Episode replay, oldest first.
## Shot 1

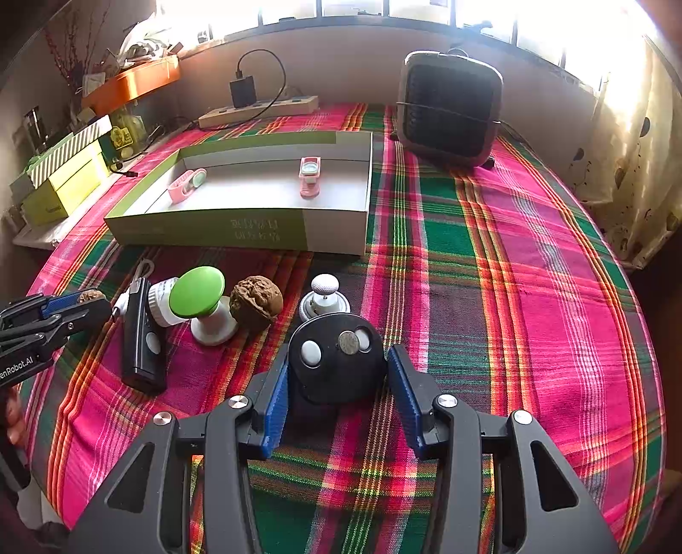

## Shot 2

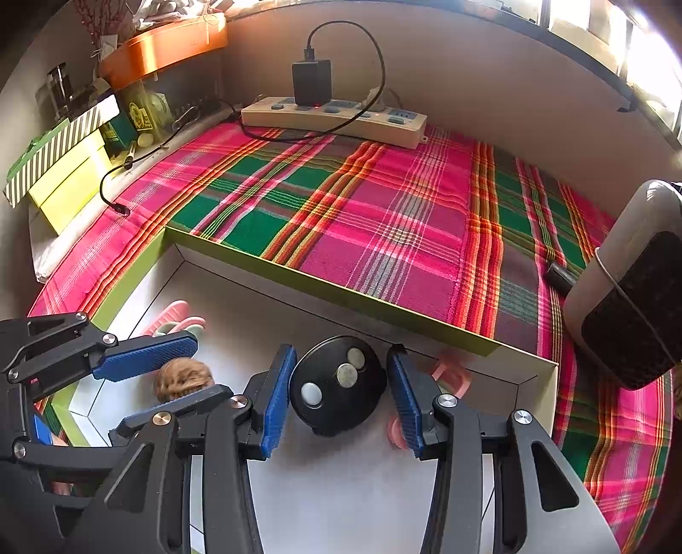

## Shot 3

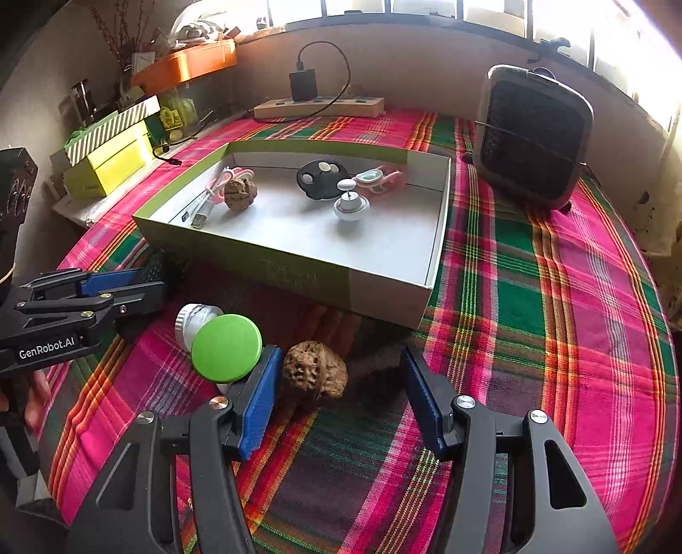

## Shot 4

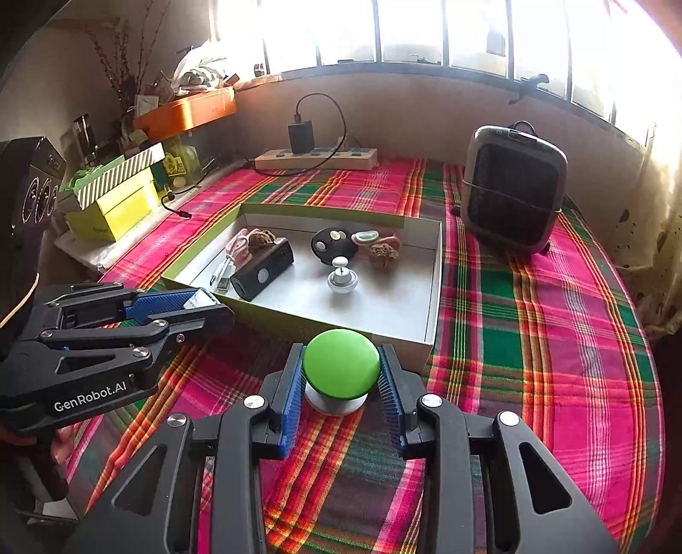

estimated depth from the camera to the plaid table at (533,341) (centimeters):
17.4
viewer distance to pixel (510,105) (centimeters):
34.8
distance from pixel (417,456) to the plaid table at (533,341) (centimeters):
17.8
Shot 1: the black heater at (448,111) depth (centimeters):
21.8
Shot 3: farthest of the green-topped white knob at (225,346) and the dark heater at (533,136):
dark heater
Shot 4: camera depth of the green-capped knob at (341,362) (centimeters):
10.7
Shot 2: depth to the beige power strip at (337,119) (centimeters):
27.0
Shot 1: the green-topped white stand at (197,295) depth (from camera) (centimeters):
11.9
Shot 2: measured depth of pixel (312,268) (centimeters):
16.6
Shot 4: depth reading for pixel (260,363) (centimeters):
18.5
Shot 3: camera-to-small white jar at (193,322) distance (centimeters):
11.7
